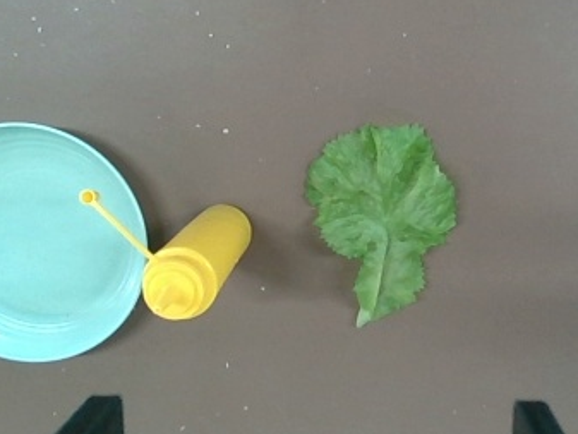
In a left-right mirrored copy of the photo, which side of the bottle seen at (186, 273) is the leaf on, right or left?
left
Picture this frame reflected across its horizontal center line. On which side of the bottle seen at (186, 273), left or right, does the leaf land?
right
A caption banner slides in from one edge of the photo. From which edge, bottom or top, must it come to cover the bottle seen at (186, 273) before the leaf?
bottom
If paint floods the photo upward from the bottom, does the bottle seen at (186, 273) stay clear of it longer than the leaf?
no
